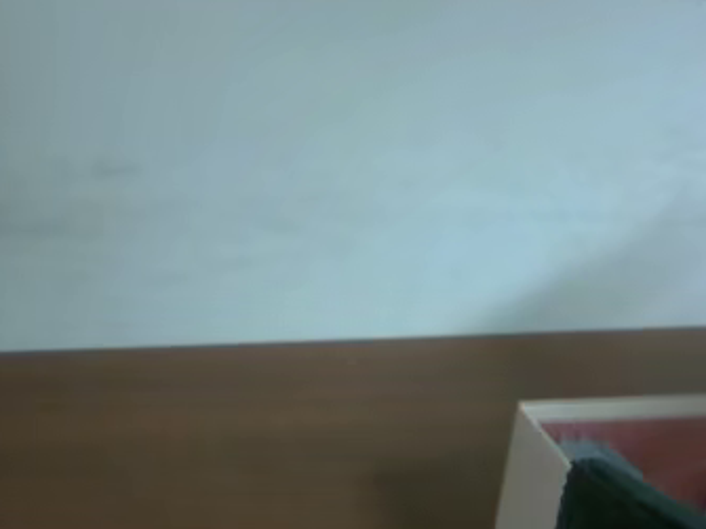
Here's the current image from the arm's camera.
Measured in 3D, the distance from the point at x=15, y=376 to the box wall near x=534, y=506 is 17.1in.
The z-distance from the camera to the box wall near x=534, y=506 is 15.8in.
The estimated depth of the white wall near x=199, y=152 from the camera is 23.6in.
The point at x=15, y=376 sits 22.4in from the camera.
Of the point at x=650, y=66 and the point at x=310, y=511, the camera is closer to the point at x=310, y=511.
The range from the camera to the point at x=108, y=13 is 21.3in.
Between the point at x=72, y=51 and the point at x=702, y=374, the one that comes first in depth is the point at x=72, y=51.
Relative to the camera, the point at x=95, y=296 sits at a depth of 24.3in.
